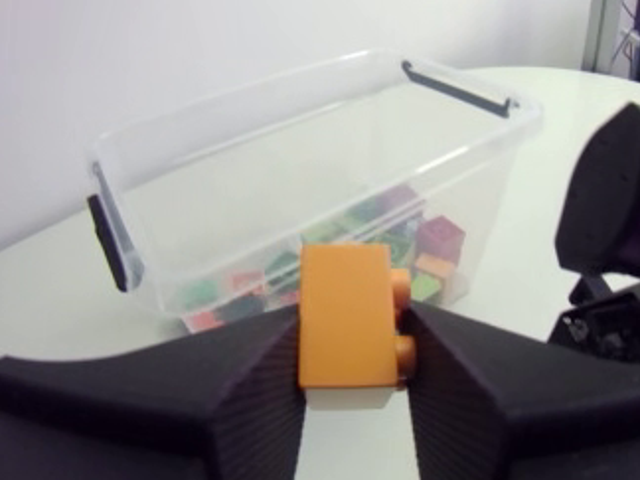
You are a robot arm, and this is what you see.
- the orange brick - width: 2.1 centimeters
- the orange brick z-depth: 8.9 centimeters
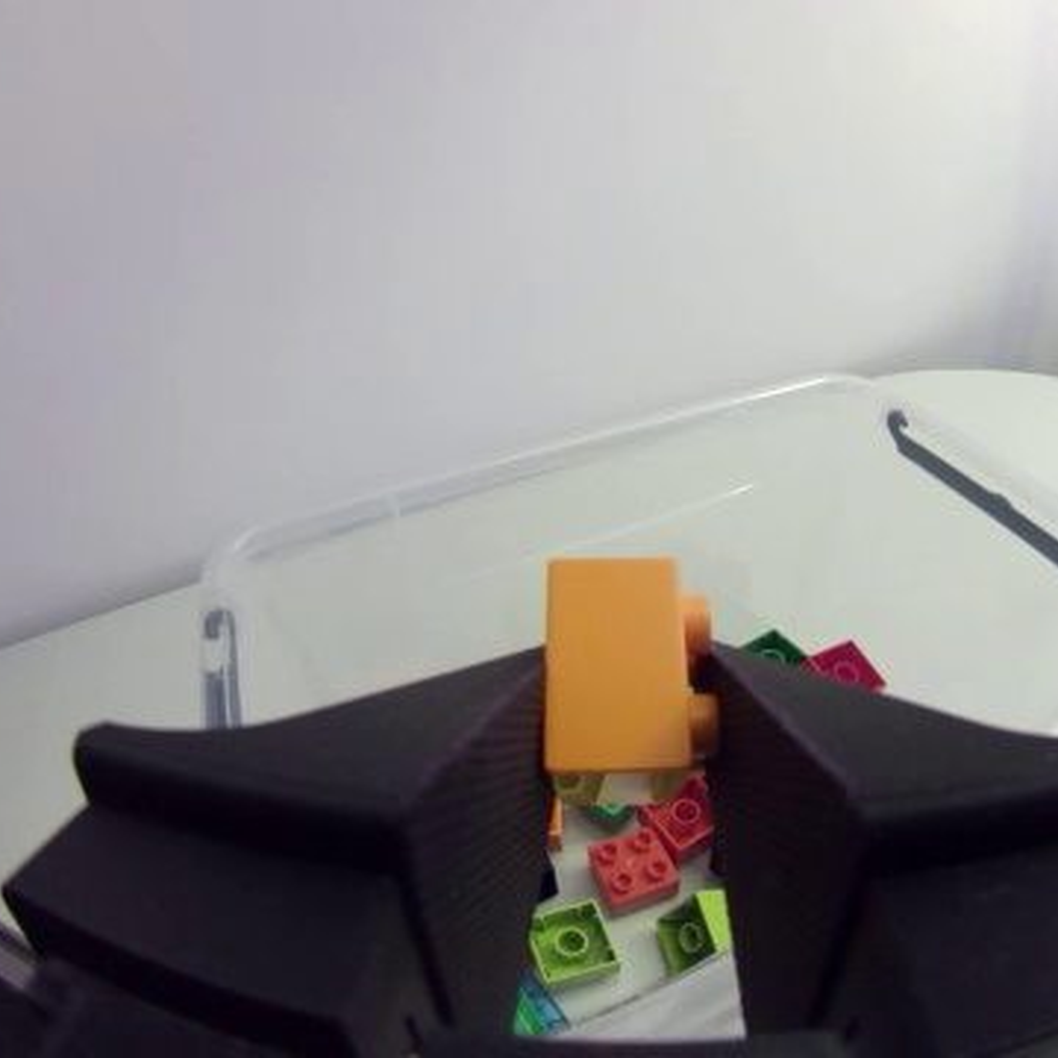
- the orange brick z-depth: 8.8 centimeters
